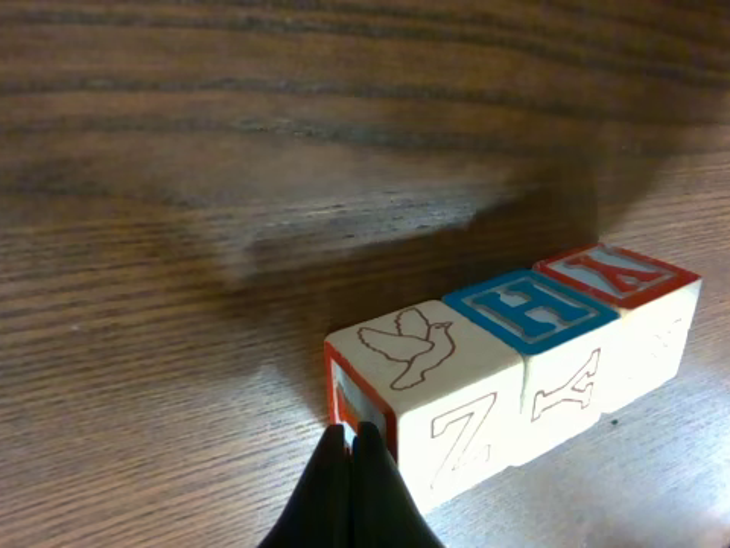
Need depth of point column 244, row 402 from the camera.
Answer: about 10.5 centimeters
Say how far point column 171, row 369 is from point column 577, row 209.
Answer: about 11.1 centimeters
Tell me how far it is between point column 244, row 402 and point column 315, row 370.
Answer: about 1.7 centimeters
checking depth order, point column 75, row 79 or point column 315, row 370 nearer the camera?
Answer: point column 75, row 79
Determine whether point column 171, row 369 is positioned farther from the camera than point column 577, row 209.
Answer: nope
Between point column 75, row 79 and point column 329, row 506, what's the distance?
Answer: about 6.9 centimeters
